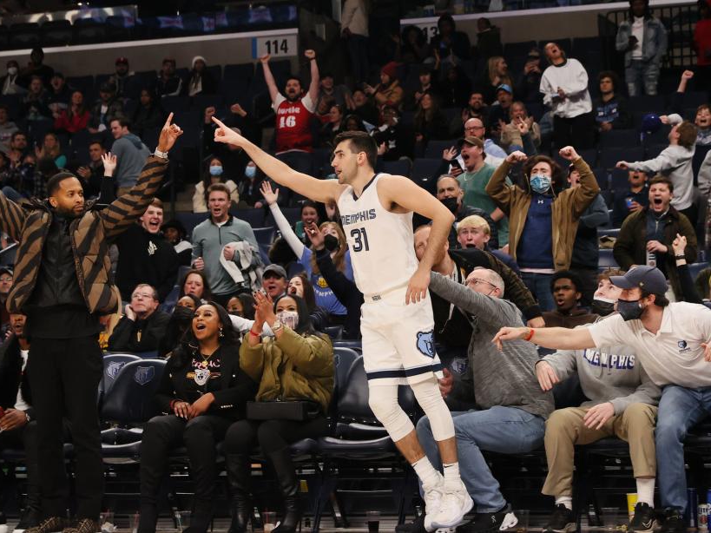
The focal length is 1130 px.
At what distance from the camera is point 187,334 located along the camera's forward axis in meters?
6.75

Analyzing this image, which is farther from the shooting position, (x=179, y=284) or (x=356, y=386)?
(x=179, y=284)

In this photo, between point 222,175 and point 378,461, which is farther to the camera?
point 222,175

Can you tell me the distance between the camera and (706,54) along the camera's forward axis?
41.6 feet

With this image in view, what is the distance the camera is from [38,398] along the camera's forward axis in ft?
18.9

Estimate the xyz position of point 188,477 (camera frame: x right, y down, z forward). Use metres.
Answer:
(-1.00, 1.27, 6.82)

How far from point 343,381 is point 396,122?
541 centimetres

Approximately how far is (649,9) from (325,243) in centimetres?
691

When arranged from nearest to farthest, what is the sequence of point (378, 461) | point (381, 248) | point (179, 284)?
point (381, 248) → point (378, 461) → point (179, 284)

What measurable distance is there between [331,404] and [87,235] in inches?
69.8

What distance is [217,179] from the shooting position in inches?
451

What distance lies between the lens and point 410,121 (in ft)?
40.6

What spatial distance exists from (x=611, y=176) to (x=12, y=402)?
6.27 meters

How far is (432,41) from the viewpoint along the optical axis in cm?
1389

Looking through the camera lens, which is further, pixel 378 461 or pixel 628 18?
pixel 628 18

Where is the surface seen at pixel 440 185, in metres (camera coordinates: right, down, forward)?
(0.58, -0.56, 7.77)

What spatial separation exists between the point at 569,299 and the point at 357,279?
1.72m

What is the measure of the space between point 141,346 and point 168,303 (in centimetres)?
139

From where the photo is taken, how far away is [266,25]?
1634 centimetres

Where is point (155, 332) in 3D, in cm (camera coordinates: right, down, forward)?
(-141, 47, 800)

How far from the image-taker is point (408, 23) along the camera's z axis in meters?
15.2

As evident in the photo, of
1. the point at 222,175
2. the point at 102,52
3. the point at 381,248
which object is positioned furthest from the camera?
the point at 102,52

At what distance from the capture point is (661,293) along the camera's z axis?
5.77 metres
